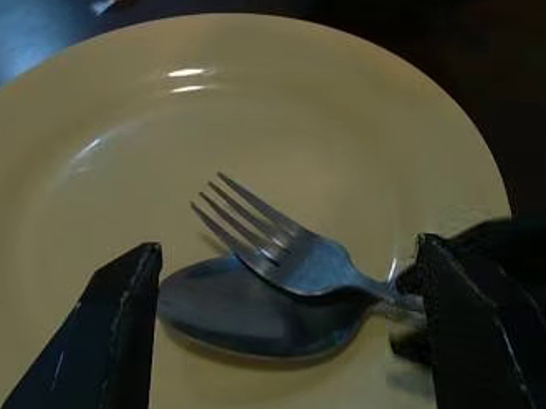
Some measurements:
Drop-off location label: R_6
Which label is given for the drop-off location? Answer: R_6
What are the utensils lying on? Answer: They are lying on a round, yellowish plate.
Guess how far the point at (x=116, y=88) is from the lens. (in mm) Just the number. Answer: 280
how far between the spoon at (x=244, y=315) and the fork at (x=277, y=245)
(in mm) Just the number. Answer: 27
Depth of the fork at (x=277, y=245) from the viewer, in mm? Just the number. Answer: 222
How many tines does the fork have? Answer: Four tines
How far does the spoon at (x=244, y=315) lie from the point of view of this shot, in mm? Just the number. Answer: 208
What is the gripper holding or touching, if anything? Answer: The right jaw seems to be at the fork's handle, but it isn't clear whether the gripper is holding it.
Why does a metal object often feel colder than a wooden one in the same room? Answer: Metal conducts heat away from your skin faster than wood does.
